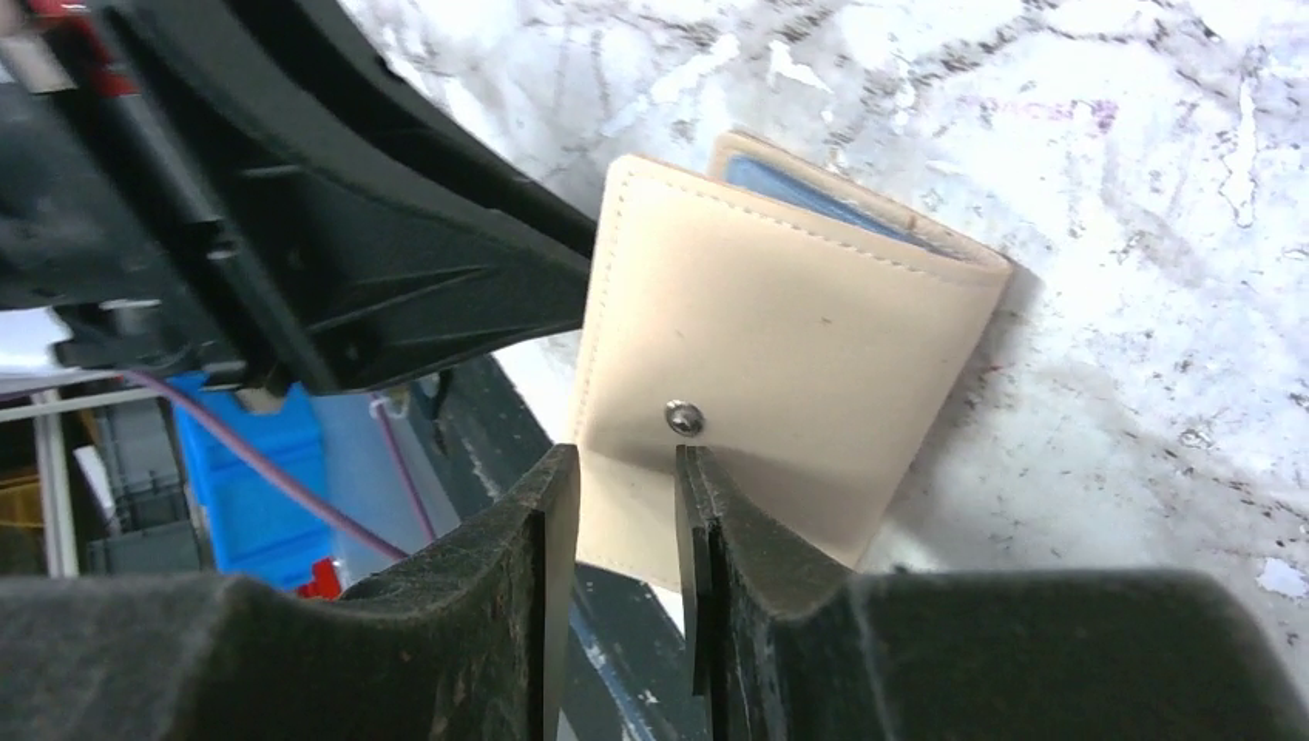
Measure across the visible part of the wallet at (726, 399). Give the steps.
True span ~ 10.6 cm
Edge pixels: (643, 579), (832, 173)
Span in the image = sqrt((832 - 643)**2 + (579 - 173)**2) = 448 px
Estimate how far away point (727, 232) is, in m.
0.124
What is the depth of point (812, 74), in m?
0.147
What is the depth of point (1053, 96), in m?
0.111
